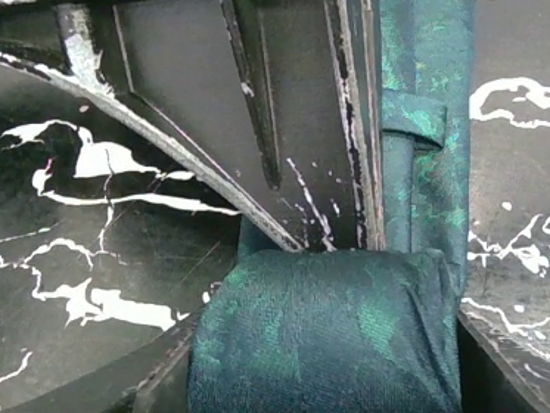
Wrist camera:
Q: What's the z-distance of the spot at pixel <207, 401> from the camera? (Unit: millimetres) Just the number.
A: 106
Q: What's the z-distance of the spot at pixel <401, 36> from the camera? (Unit: millimetres) Just the number.
A: 195
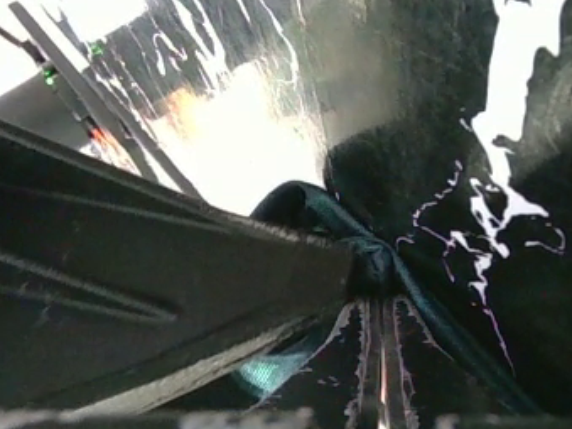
Q: What's the z-distance of the spot at pixel <21, 117> from the camera? (Unit: millimetres) Just the number.
A: 501
Q: What's the z-distance of the spot at pixel <306, 217> from the camera? (Unit: millimetres) Just the number.
A: 156
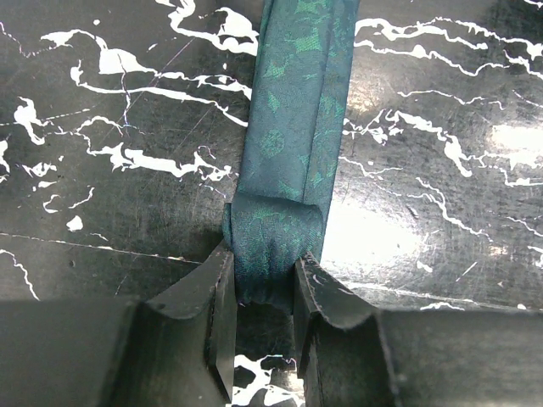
Q: What's the z-distance of the small roll near <273, 245> from the camera? (Unit: millimetres) Just the number.
A: 118
Q: What's the z-distance of the spot at pixel <111, 380> from the camera? (Unit: millimetres) Just the number.
A: 32
